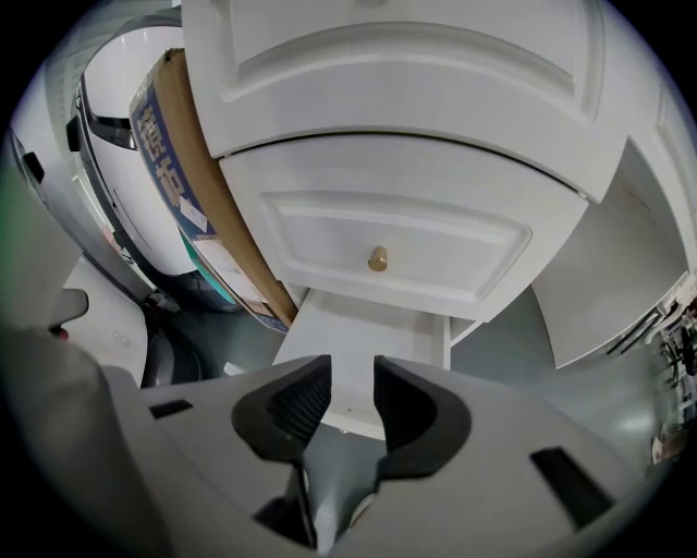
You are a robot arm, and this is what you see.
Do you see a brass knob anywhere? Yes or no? yes
